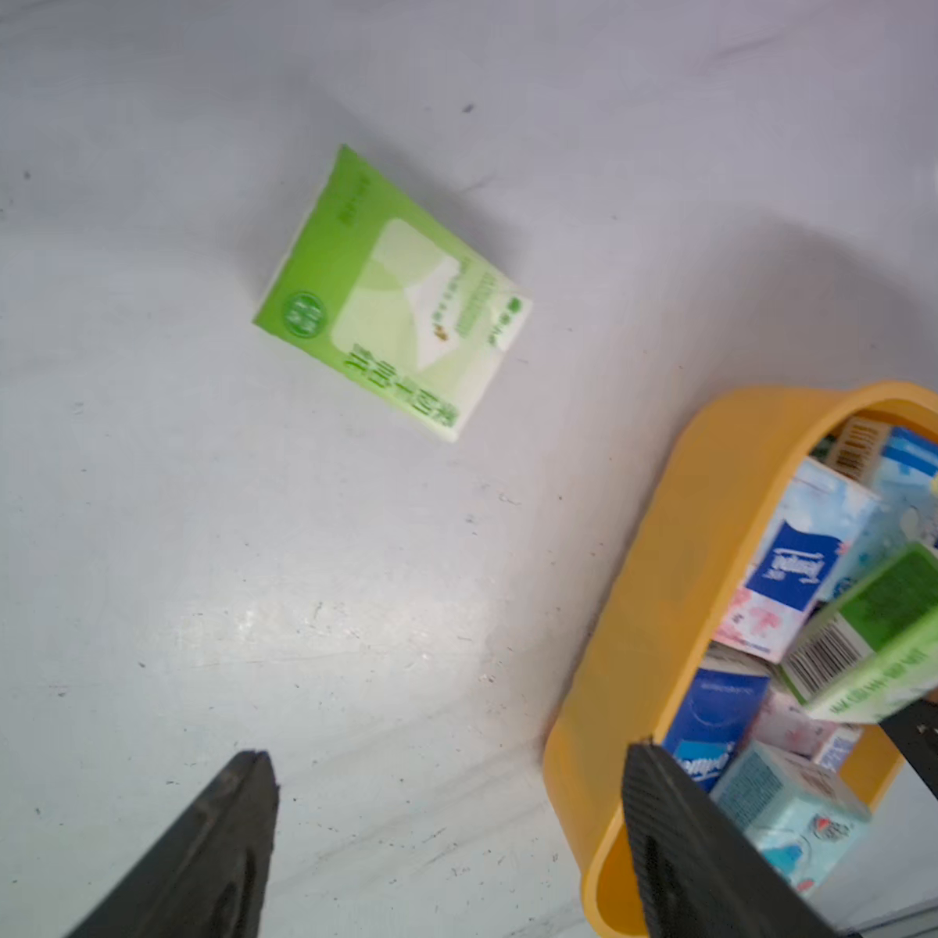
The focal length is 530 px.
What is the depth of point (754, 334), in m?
0.233
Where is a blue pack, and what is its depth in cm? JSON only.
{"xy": [729, 689], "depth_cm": 21.0}
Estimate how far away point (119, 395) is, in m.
0.165
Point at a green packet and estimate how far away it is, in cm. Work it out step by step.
Pixel: (385, 298)
Opposite edges: (299, 234), (502, 357)
Span in pixels = √((502 − 299)² + (357 − 234)²) = 237 px
Physical span ≈ 6.8 cm
Distance = focal length × physical span ÷ span in pixels = 530 × 6.8 ÷ 237 = 15.2 cm
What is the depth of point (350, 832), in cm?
25.4
